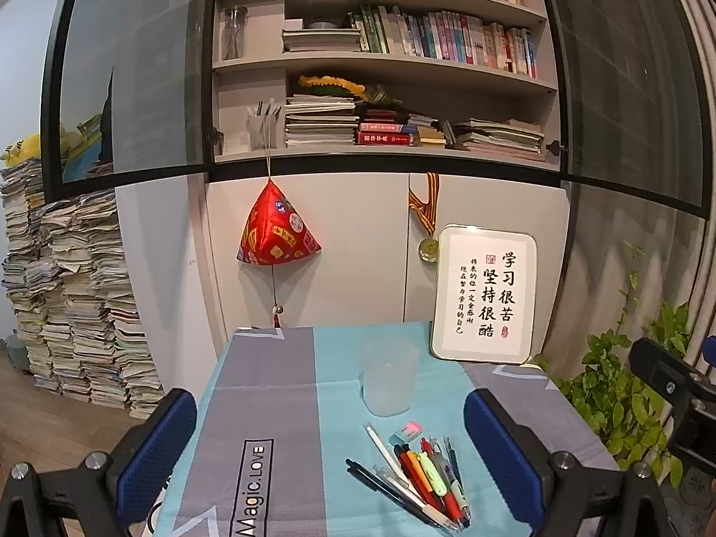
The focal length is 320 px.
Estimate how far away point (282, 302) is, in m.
0.876
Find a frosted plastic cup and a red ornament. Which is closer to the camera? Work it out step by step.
Frosted plastic cup: at (392, 358), depth ≈ 40.3 cm
Red ornament: at (275, 235), depth ≈ 66.0 cm
Comparison: 40.3 < 66.0
Closer to the camera: frosted plastic cup
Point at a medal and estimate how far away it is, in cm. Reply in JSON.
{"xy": [427, 211], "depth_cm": 77.4}
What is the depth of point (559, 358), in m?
0.961
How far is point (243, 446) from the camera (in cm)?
37.5
